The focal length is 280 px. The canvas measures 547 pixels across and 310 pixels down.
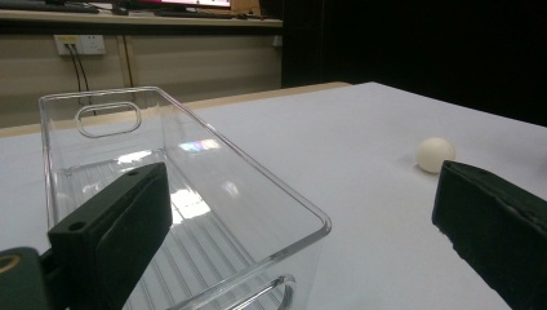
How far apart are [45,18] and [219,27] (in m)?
0.742

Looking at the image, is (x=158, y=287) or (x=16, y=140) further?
(x=16, y=140)

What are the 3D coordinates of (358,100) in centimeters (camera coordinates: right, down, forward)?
(16.9, -11.1, 56.3)

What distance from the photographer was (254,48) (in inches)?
69.25

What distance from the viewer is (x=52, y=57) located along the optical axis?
1178 mm

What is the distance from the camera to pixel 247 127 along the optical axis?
0.404 m

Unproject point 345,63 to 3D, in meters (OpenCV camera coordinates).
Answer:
(0.346, -0.443, 1.355)

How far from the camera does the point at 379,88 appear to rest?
658 mm

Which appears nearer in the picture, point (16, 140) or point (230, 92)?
point (16, 140)

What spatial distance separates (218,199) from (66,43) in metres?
1.356

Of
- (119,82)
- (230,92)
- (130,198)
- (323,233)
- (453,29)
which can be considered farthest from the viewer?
(230,92)

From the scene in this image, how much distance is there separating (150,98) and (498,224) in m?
0.303

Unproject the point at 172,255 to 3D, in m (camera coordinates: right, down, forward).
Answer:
(-0.071, 0.070, 0.195)

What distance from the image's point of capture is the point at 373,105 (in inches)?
21.29

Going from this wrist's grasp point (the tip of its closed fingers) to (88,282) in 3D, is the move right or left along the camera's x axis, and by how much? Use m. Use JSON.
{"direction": "left", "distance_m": 0.046}

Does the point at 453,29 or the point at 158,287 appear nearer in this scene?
the point at 158,287

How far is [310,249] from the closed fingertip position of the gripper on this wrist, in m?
0.035

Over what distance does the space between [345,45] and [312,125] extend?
1066 mm

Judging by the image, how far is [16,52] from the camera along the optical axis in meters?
1.108

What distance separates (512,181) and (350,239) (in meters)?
0.239

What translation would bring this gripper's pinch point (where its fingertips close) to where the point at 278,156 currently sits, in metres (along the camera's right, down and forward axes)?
(-0.004, -0.006, 0.219)

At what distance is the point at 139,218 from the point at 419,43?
1.169 m

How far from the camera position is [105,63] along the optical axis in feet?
4.284

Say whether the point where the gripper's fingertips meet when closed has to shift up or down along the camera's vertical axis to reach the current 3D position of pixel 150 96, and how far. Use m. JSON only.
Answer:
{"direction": "up", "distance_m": 0.069}

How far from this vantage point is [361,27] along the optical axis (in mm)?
1221

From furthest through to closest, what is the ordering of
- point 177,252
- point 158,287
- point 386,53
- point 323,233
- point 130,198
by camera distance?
point 386,53 > point 177,252 > point 158,287 > point 323,233 > point 130,198

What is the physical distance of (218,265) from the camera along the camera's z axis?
189 millimetres
